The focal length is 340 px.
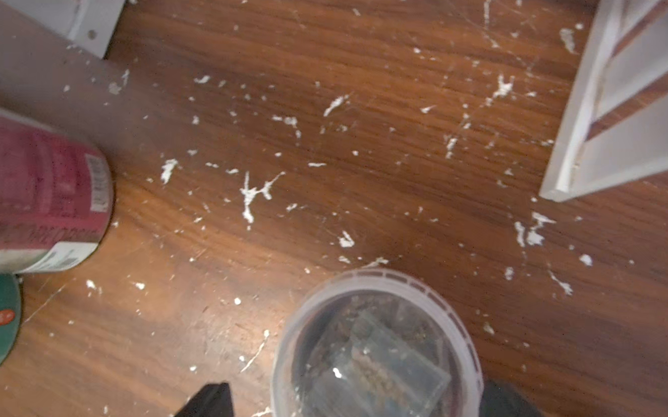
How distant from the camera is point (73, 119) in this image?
0.783 feet

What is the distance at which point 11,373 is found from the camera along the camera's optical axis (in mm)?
228

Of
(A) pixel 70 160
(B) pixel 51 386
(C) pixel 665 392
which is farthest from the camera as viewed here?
(B) pixel 51 386

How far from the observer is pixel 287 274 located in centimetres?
19.1

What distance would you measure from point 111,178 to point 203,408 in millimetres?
193

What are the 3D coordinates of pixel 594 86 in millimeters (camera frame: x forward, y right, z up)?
(146, 114, 50)

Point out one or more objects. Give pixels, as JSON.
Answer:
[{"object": "seed container", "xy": [377, 389]}]

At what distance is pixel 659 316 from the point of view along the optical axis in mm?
148

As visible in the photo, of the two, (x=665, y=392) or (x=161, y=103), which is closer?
(x=665, y=392)

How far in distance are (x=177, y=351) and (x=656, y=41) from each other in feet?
0.846

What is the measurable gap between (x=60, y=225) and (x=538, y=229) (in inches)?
9.96

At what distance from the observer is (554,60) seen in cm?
17.1

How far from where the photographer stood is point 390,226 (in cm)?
18.0

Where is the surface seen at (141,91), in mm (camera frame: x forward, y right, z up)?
(229, -128, 72)

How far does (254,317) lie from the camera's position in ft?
0.630

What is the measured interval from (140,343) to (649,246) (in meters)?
0.275

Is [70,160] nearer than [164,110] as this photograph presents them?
Yes

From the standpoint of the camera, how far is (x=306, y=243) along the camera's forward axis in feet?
0.623
